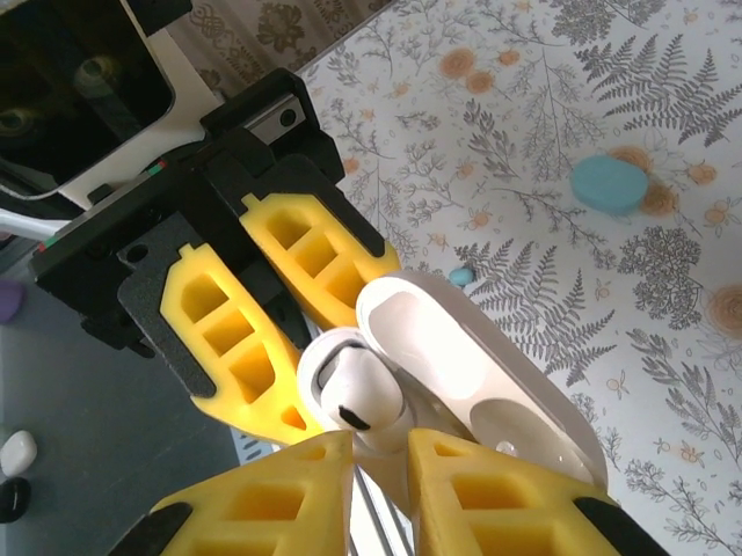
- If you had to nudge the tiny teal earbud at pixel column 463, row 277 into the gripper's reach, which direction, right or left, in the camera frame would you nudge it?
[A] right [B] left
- [B] left
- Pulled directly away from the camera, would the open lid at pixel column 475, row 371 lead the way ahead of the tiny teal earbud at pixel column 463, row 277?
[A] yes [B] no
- [B] no
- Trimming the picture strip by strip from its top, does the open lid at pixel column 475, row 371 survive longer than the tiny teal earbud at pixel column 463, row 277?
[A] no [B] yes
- [B] yes
